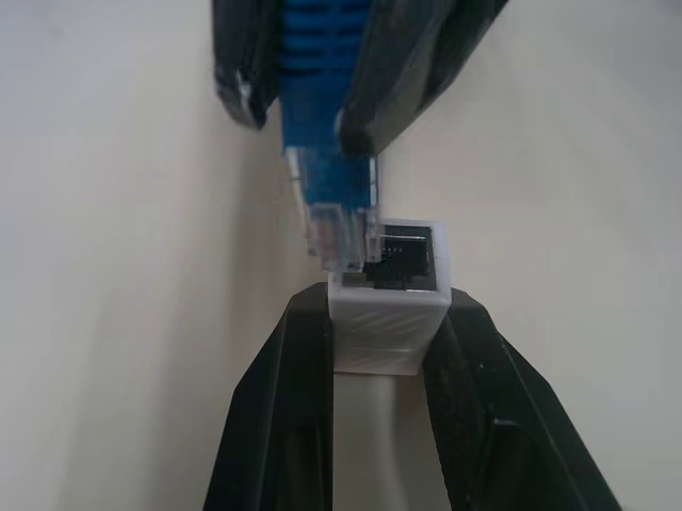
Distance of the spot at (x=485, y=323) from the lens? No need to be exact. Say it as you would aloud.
seventy-six millimetres

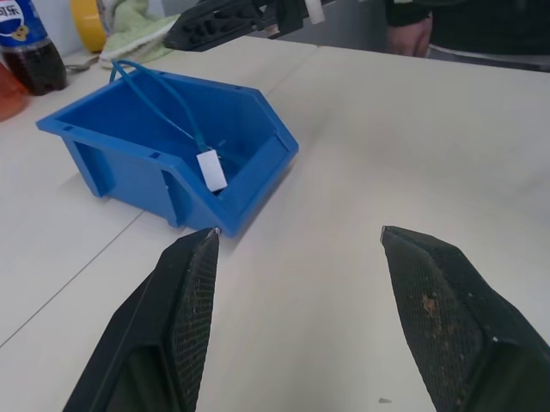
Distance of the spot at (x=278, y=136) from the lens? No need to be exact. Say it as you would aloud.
three hundred thirty-three millimetres

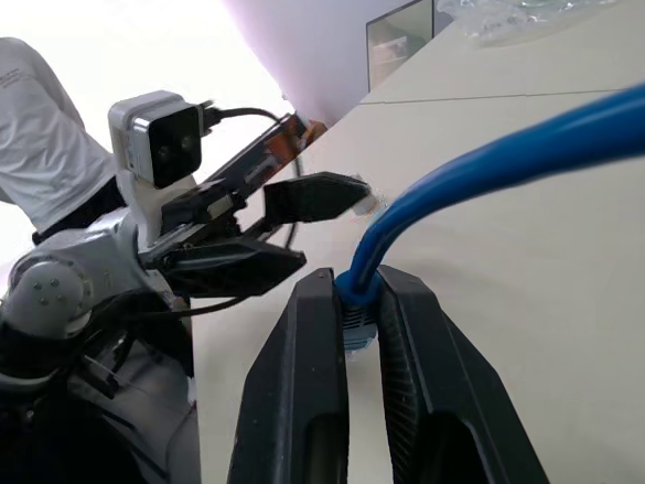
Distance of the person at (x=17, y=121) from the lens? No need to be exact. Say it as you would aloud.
one thousand twenty-one millimetres

